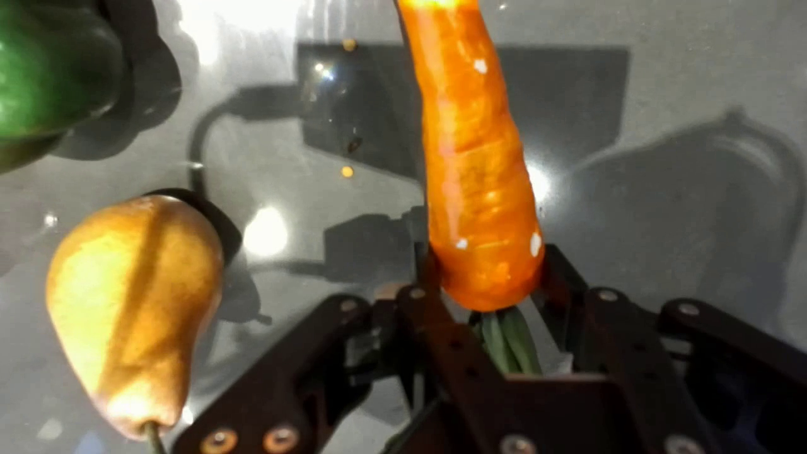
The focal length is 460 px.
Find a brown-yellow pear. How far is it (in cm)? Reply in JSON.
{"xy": [135, 309], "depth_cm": 16.1}
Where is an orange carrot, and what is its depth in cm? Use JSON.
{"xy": [470, 145], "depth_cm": 14.1}
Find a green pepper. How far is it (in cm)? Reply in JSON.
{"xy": [53, 75], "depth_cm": 13.0}
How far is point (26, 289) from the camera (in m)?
0.23
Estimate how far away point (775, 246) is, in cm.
27.9
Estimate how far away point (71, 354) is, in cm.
16.0
